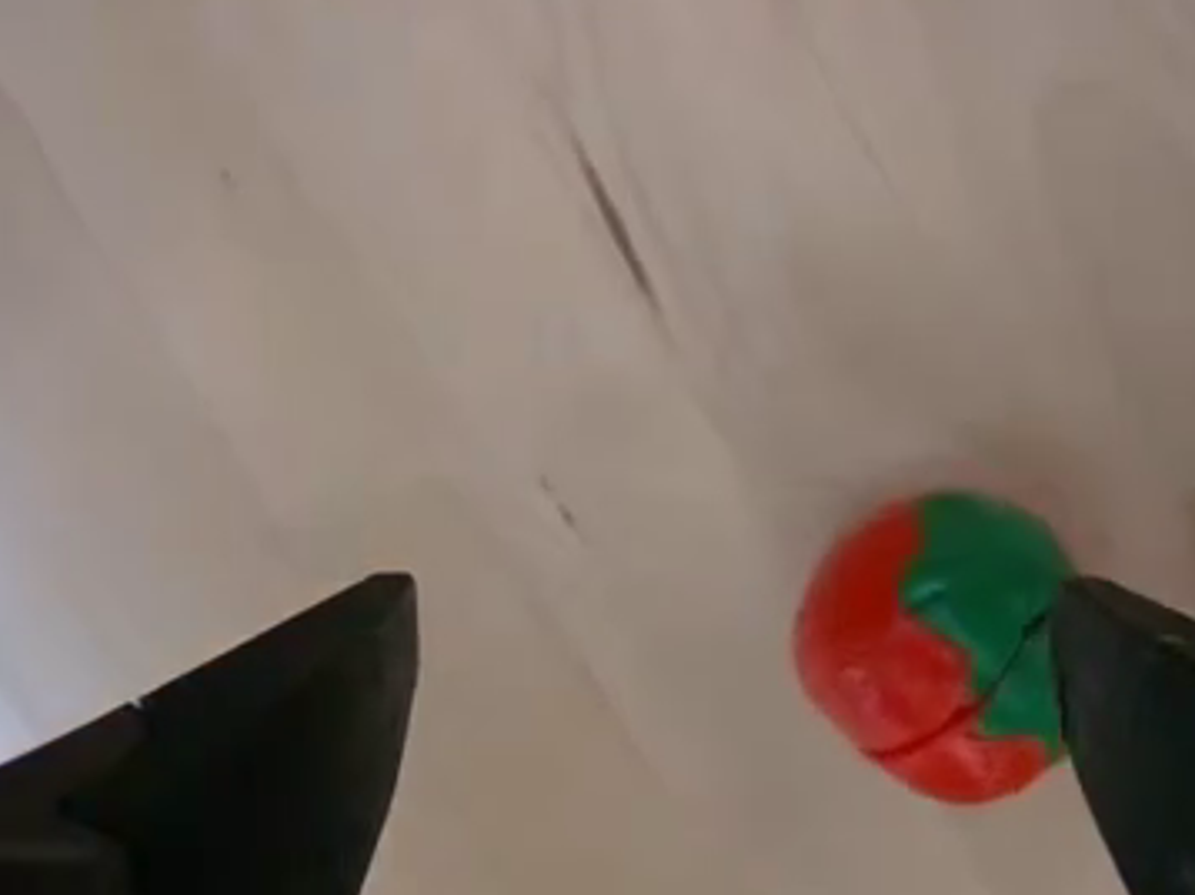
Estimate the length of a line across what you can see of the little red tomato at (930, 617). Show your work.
Actual span ≈ 4.2 cm
Edges: (924, 792), (935, 495)
Span in pixels = √((935 - 924)² + (792 - 495)²) = 297 px
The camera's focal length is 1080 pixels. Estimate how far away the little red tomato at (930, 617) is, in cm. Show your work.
Distance = focal length × actual span / span in pixels = 1080 × 4.2 / 297 = 15.3 cm
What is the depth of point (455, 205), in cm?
18.8
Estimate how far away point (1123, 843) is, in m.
0.093
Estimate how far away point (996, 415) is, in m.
0.162
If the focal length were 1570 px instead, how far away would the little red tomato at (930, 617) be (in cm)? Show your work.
Distance = focal length × actual span / span in pixels = 1570 × 4.2 / 297 = 22.2 cm
